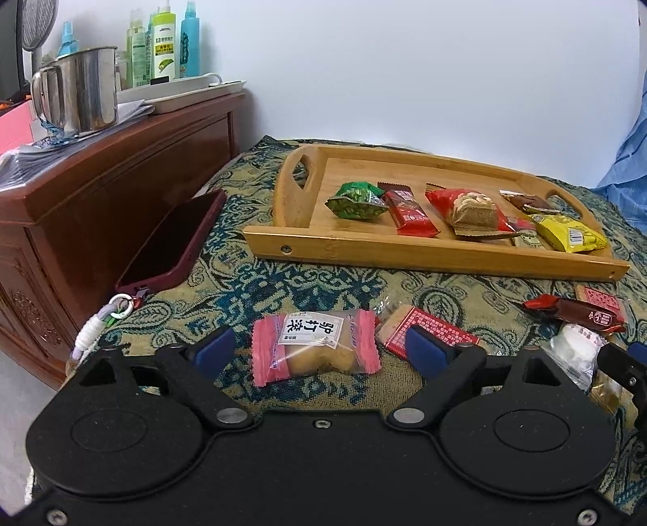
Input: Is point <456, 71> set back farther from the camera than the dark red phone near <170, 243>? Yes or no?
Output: yes
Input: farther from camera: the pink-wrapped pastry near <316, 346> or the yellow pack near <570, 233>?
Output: the yellow pack
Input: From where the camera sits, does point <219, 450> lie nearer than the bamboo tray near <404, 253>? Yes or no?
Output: yes
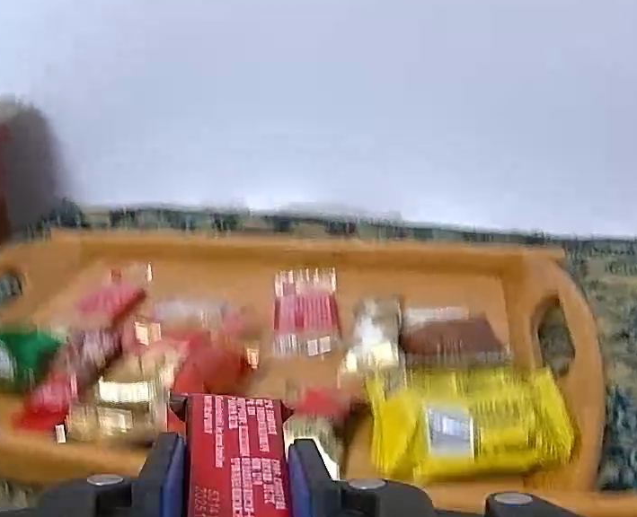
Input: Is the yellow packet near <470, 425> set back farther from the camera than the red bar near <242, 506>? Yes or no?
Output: yes
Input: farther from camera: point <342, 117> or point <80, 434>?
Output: point <342, 117>
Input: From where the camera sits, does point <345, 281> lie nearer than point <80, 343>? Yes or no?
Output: no
